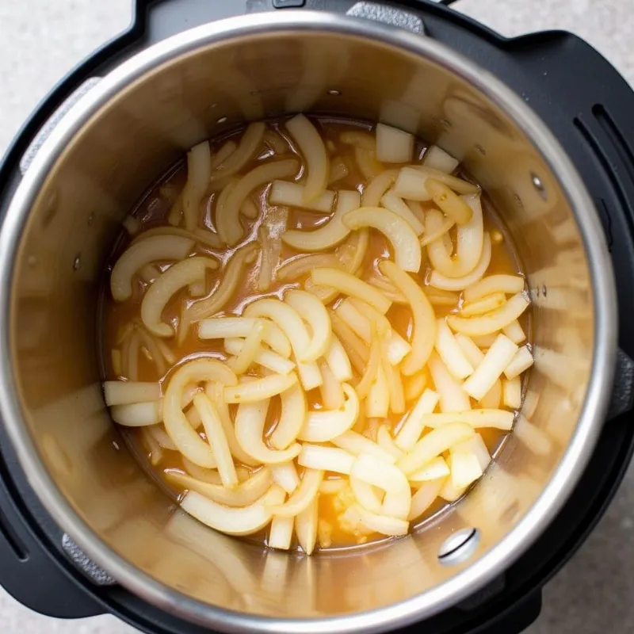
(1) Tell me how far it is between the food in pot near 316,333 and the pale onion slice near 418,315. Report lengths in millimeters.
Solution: Estimated: 51 millimetres.
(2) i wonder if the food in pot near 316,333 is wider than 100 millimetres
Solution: Yes
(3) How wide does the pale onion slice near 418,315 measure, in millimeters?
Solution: About 10 millimetres, judging by the image.
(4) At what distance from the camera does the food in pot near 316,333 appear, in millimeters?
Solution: About 530 millimetres.
